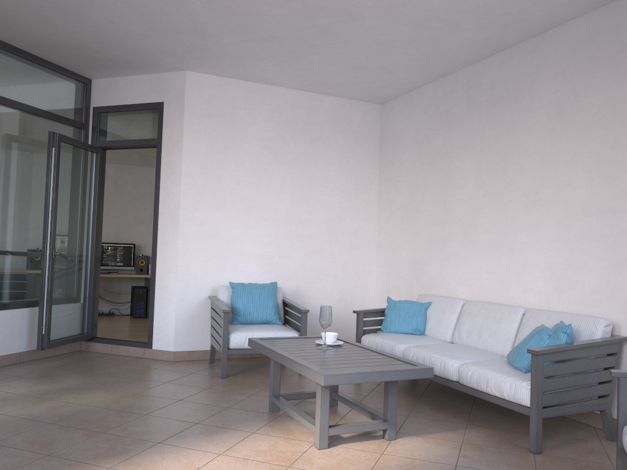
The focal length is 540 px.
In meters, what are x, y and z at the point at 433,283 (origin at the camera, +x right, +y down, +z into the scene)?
(1.18, 0.47, 5.34)

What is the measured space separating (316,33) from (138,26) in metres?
1.44

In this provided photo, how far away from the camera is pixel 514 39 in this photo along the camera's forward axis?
14.4 feet

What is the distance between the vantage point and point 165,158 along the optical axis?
5485mm

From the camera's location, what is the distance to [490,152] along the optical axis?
4712mm

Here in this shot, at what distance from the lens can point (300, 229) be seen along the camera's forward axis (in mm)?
5939

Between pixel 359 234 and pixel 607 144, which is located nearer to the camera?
pixel 607 144

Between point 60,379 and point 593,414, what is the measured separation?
13.3 feet

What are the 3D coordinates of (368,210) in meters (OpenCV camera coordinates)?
(0.64, -0.28, 6.30)

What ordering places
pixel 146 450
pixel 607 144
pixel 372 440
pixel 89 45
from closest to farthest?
pixel 146 450 → pixel 372 440 → pixel 607 144 → pixel 89 45

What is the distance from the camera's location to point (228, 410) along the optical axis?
12.4 ft

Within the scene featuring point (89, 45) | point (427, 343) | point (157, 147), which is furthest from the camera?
point (157, 147)

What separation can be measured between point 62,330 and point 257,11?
3.49m

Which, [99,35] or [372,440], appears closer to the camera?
[372,440]

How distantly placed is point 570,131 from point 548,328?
1.51m

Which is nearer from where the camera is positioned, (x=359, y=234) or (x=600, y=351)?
(x=600, y=351)

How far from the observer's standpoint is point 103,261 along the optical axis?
373 inches

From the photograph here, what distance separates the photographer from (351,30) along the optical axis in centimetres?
433

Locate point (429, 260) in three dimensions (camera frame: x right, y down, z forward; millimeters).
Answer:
(1159, 254, 5423)

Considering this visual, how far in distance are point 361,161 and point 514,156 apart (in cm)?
212

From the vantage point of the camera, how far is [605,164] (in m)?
3.71

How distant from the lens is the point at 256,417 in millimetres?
3634

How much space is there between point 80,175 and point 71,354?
181cm
